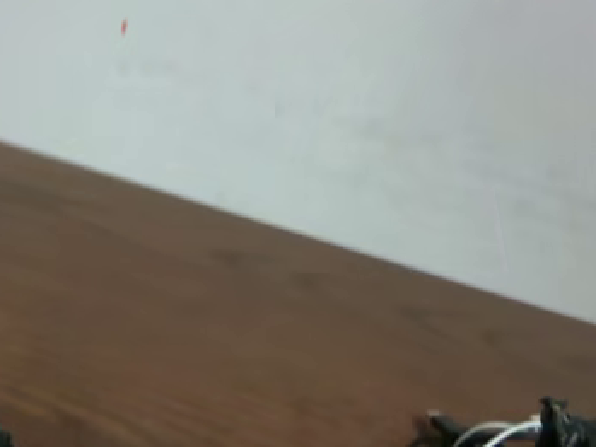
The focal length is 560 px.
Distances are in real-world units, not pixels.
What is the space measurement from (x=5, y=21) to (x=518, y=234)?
0.60 metres

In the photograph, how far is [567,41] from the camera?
0.56 metres

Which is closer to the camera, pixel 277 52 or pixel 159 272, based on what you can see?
pixel 159 272

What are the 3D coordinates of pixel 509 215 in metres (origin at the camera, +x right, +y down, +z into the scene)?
(0.240, -0.008, 0.638)

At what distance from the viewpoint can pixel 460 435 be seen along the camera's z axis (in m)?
0.37

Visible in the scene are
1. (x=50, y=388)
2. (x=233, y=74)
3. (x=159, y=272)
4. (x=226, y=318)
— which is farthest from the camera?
(x=233, y=74)

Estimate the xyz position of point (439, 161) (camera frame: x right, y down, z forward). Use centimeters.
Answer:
(15.4, -6.7, 61.5)

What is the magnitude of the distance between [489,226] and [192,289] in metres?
0.35

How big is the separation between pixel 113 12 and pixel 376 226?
36.3cm

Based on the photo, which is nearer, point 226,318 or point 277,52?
point 226,318

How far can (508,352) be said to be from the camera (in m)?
0.57

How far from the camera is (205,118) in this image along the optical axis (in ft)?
1.99

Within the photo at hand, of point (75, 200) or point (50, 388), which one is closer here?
point (50, 388)

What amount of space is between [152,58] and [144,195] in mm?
148

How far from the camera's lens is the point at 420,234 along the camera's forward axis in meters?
0.65

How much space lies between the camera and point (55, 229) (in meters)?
0.52

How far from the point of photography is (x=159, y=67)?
23.10 inches

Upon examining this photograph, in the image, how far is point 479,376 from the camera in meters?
0.51

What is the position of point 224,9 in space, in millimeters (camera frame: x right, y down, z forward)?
(-74, -213, 560)

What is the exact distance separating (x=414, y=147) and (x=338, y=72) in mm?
115

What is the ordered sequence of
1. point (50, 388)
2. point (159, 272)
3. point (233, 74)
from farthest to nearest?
1. point (233, 74)
2. point (159, 272)
3. point (50, 388)

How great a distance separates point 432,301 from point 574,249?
186mm

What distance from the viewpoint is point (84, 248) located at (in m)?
0.51
